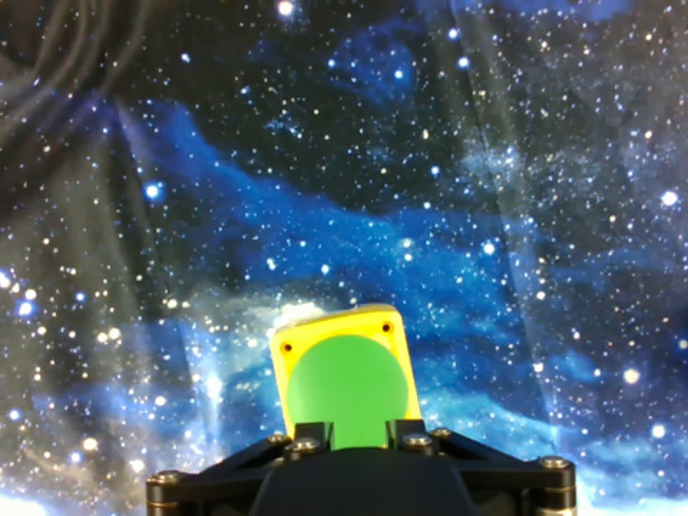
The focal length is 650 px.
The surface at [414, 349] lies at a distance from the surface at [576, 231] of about 0.13 meters.
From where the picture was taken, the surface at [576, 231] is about 0.40 meters away.
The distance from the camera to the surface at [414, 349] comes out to 0.40 meters.
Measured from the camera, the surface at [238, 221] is 0.40 meters away.
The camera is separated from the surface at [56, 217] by 0.40 meters.
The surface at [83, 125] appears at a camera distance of 0.40 meters.
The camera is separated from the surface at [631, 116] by 0.40 meters.
